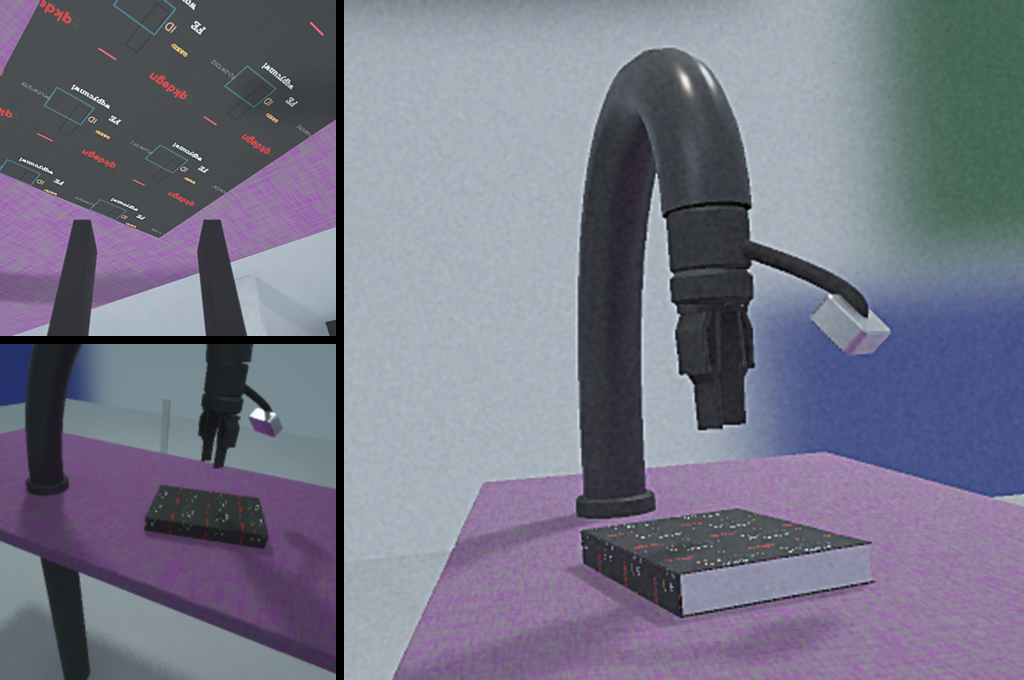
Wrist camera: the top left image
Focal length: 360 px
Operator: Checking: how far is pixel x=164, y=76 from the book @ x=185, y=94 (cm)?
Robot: 1.4 cm
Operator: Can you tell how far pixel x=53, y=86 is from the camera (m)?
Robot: 0.170 m
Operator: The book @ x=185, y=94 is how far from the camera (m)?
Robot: 0.176 m
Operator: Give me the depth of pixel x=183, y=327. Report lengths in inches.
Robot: 104.4 in
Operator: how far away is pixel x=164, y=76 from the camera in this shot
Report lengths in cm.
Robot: 16.8 cm
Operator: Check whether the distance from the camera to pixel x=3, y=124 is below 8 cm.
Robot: no
